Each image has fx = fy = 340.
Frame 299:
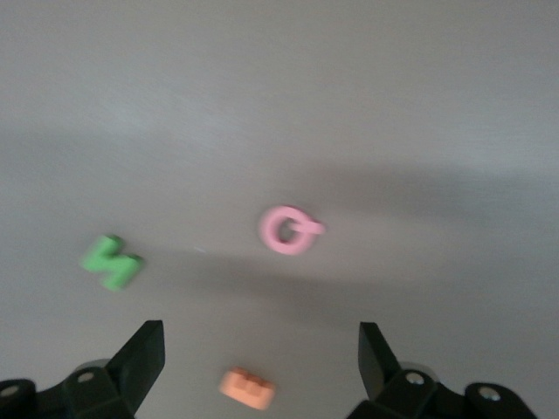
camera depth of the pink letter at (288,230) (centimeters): 23.5
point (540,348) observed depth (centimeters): 23.7
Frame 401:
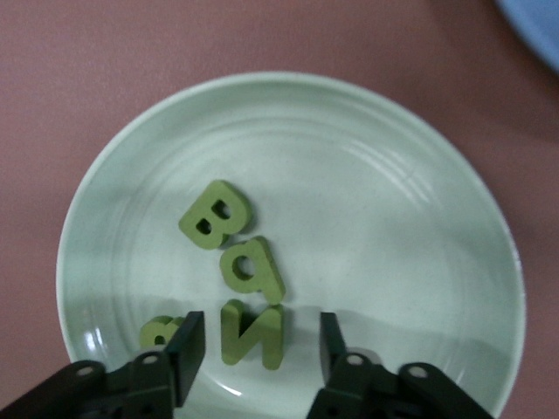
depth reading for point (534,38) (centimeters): 11.8
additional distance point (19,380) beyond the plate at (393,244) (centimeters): 5.2
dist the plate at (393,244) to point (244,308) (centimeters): 7.7
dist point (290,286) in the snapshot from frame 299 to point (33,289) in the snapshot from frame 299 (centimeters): 19.8
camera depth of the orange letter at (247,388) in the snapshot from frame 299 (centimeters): 25.0
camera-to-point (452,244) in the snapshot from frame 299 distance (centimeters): 22.9
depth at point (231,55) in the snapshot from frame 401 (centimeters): 15.3
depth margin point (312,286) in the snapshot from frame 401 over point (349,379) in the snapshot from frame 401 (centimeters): 5.6
